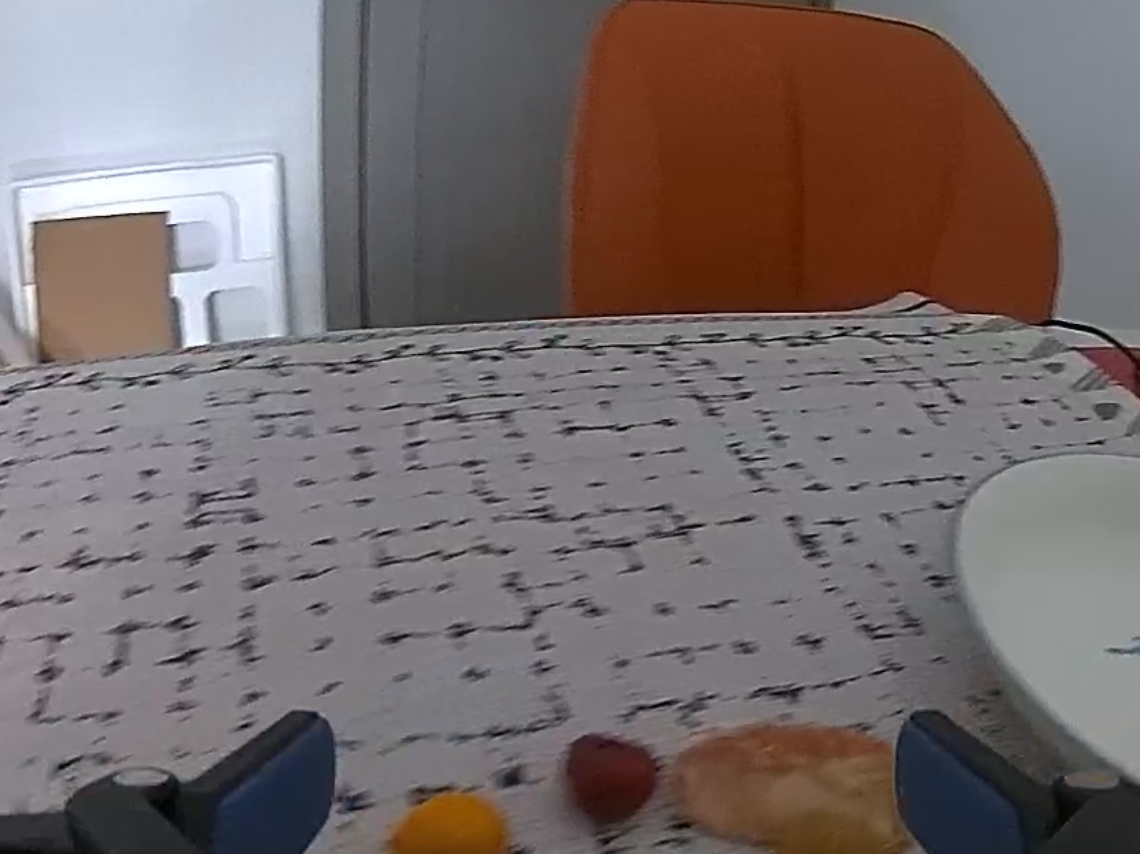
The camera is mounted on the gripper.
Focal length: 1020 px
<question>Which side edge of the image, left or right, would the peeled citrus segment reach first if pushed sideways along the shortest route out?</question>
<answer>right</answer>
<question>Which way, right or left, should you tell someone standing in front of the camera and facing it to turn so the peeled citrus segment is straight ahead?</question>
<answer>left</answer>
